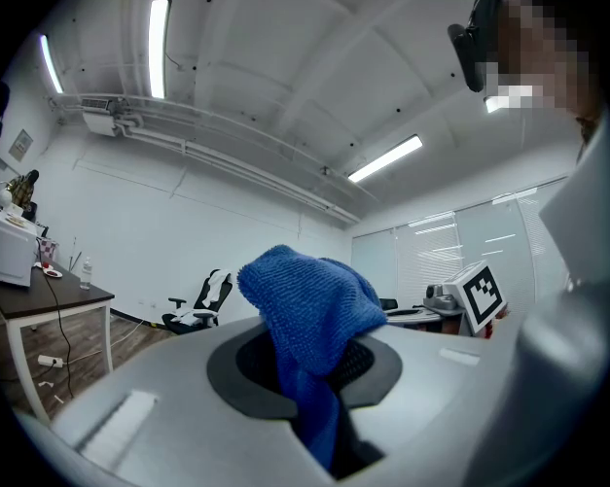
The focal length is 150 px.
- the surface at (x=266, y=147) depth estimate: 2.30 m.
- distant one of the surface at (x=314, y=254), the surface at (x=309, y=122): The surface at (x=314, y=254).
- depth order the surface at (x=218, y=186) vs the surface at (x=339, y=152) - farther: The surface at (x=339, y=152).
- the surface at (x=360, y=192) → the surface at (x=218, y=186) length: 3.30 m.
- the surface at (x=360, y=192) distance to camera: 3.60 m.
